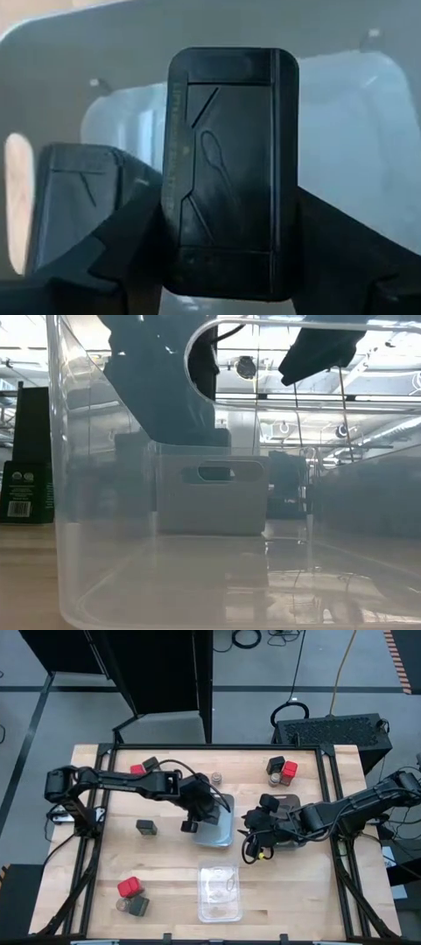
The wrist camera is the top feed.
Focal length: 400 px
Let me know the length of the dark grey spice block at (231, 169).
(A) 2.1 in
(B) 3.6 in
A
teleop here, will the dark grey spice block at (231, 169) fit between the pads at 0.54 in open?
(A) No
(B) Yes
A
